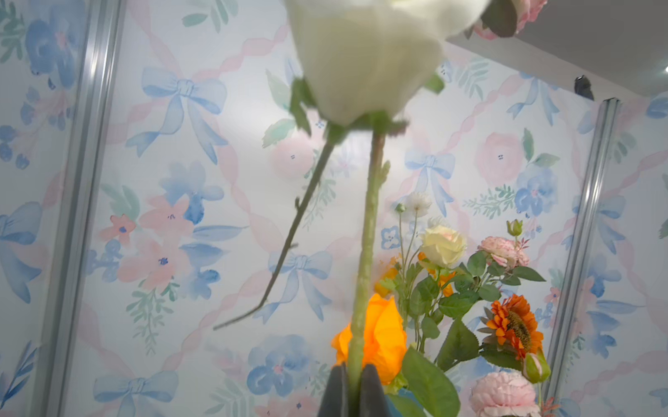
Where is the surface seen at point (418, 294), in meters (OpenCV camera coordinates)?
(0.149, 0.142, 0.473)

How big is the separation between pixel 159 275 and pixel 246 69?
42.3cm

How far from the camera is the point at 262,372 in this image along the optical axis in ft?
2.027

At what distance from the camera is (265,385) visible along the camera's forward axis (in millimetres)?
619

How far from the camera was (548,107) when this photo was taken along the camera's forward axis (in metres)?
0.759

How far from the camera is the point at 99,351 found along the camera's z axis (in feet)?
1.801

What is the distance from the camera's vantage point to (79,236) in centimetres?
51.8

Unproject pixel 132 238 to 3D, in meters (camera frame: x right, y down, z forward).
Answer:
(-0.382, 0.054, 0.557)

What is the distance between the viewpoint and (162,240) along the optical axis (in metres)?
0.569

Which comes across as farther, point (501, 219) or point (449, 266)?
point (501, 219)

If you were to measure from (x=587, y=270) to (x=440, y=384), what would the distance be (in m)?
0.887

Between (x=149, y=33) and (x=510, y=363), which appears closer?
(x=510, y=363)

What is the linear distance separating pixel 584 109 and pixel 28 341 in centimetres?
135.0

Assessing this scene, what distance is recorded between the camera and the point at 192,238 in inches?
22.87

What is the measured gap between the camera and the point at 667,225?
61.7 centimetres

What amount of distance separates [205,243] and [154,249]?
0.091 m

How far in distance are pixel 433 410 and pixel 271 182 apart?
503 mm

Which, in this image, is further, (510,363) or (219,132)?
(219,132)

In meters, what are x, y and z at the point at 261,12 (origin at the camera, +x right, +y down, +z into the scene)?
(-0.145, -0.371, 0.593)

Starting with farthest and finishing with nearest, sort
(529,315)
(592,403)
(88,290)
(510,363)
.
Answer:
(592,403)
(88,290)
(529,315)
(510,363)

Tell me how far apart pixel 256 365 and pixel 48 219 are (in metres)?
0.441

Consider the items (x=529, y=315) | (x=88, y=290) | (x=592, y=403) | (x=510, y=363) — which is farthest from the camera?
(x=592, y=403)

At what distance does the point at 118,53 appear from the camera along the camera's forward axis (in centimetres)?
53.8
